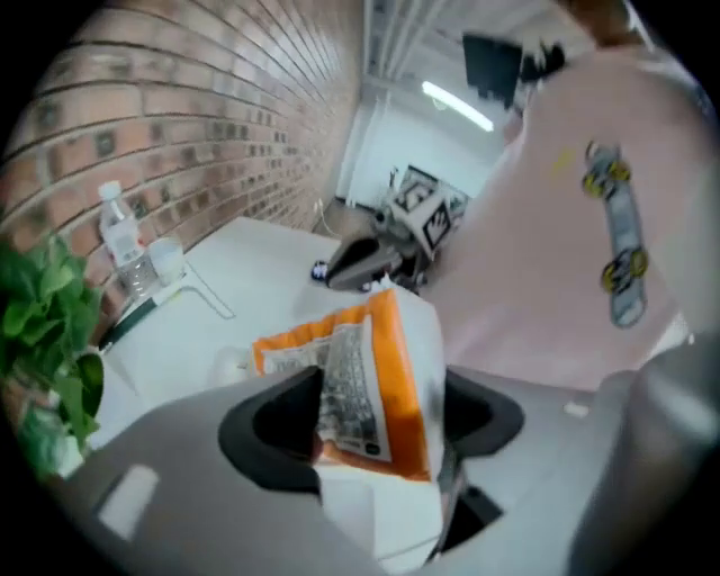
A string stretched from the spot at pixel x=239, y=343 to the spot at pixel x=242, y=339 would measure 1 centimeter.
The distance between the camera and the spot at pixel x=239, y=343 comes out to 25 centimeters.
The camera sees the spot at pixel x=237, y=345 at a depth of 25 centimeters.
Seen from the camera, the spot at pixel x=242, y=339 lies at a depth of 26 centimeters.
